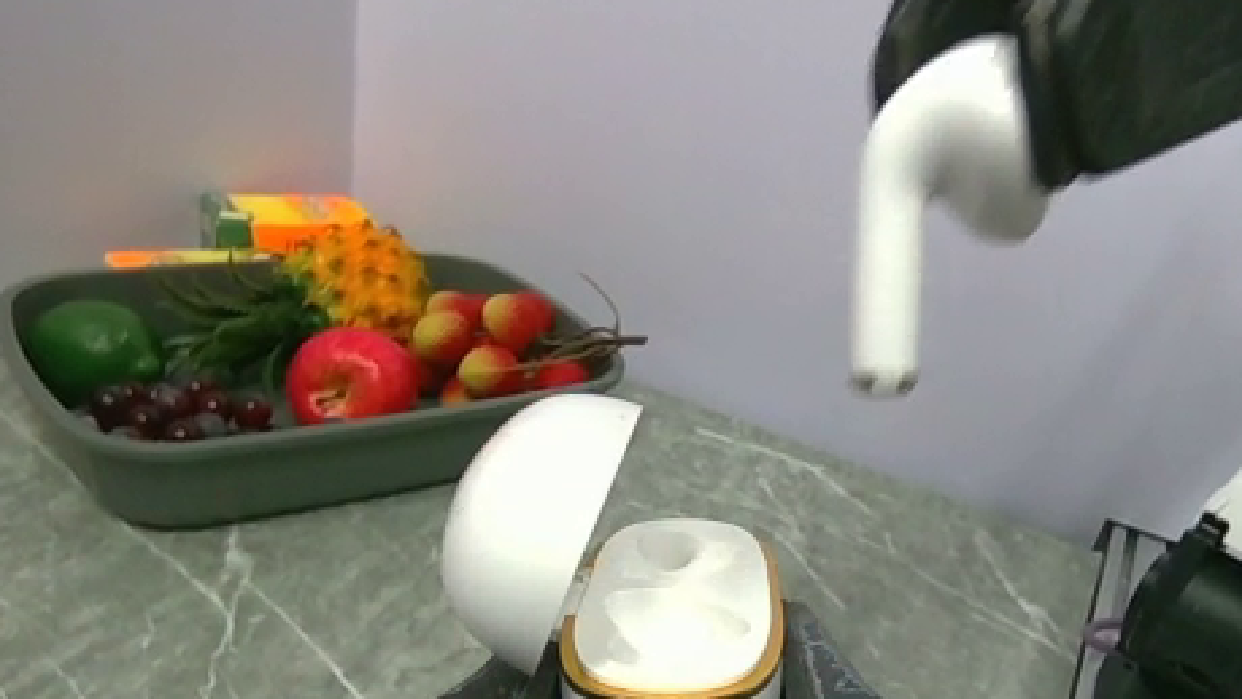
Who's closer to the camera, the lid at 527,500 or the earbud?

The earbud

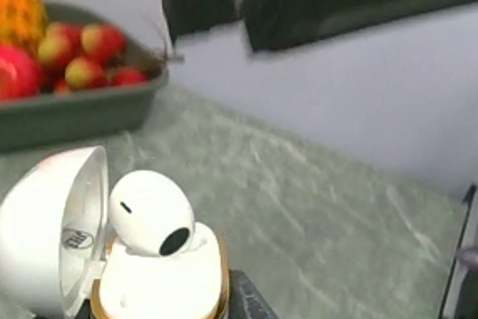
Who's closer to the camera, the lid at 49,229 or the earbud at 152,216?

The lid

